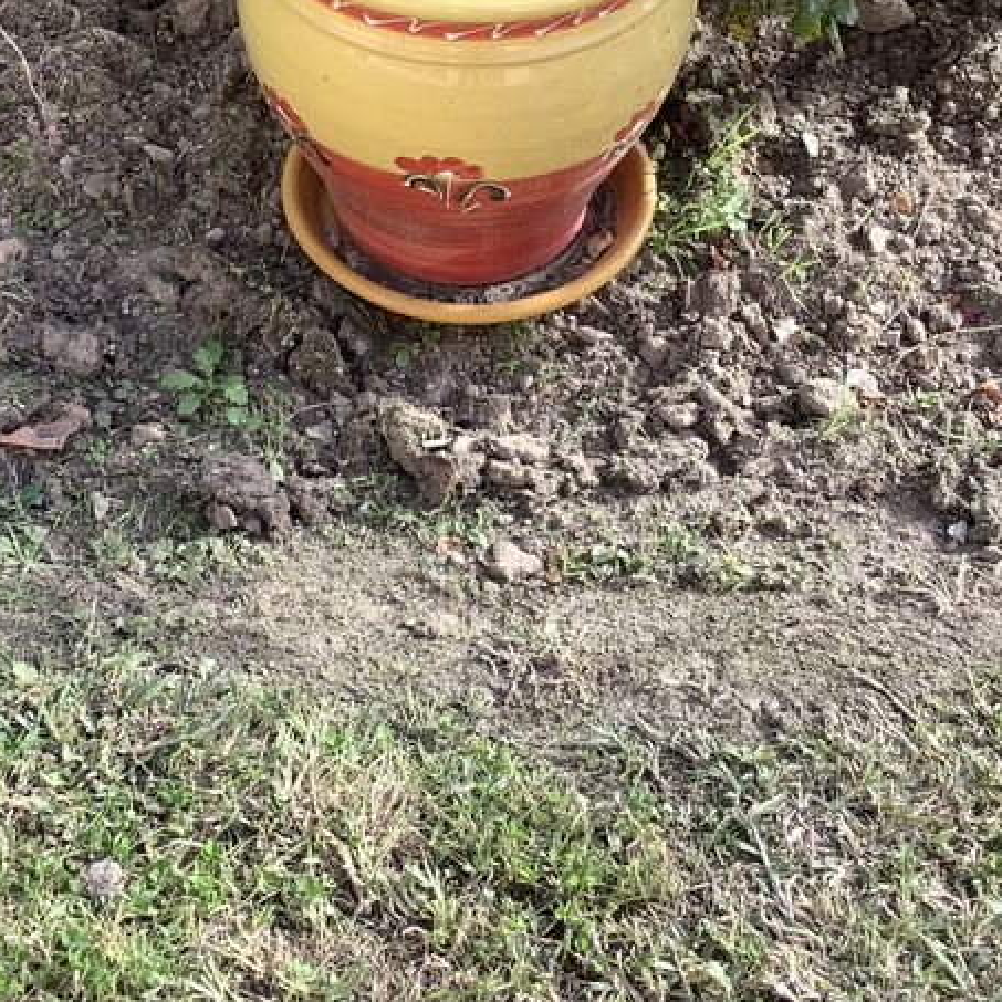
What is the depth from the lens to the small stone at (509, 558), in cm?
142.0
